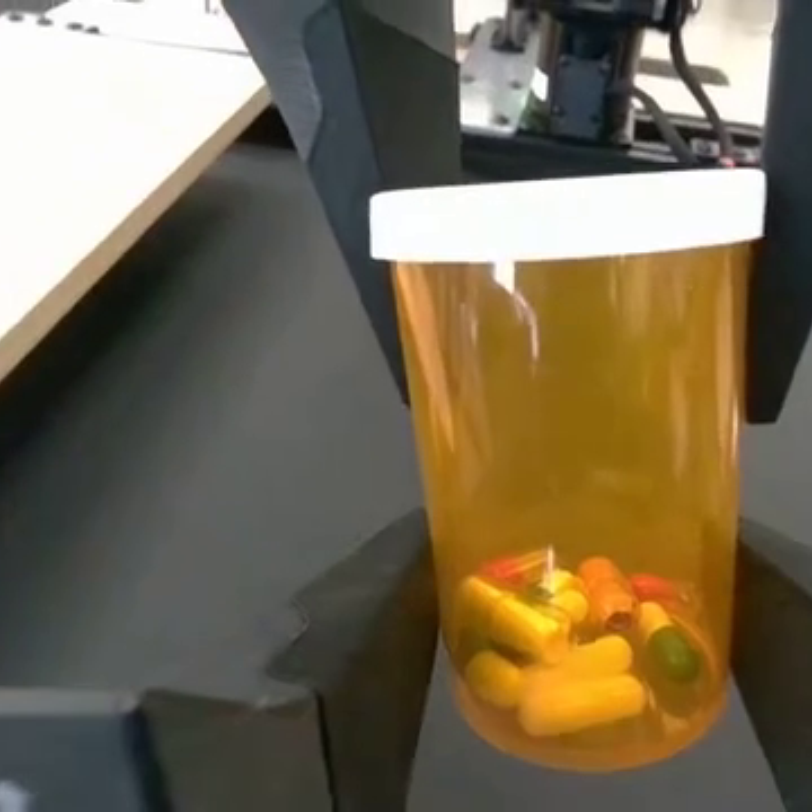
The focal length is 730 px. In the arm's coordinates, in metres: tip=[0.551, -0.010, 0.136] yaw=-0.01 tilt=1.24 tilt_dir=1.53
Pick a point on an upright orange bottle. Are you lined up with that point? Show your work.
Upright orange bottle: at (587, 488)
Going straight down, the gripper lands at: (579, 539)
Offset right in the image ≈ -0.005 m
Offset up in the image ≈ -0.018 m, after correcting for the viewing angle (in raw pixels, the point is above the landing spot)
Image right, in the arm's axes = (cos(yaw), sin(yaw)) = (cos(-0.01), sin(-0.01)) = (1.000, -0.010)
Image up, in the arm's axes = (-sin(yaw), cos(yaw)) = (0.010, 1.000)
Move = offset right × image right + offset up × image up = -0.005 × (1.000, -0.010) + (-0.018) × (0.010, 1.000) = (-0.005, -0.018) m
Goal = tip + move = (0.551, -0.010) + (-0.005, -0.018) = (0.546, -0.028) m
Length of the move = √((-0.005)² + (-0.018)²) = 0.019 m
Lined up (within 0.02 m)? 0.019 < 0.02, so yes
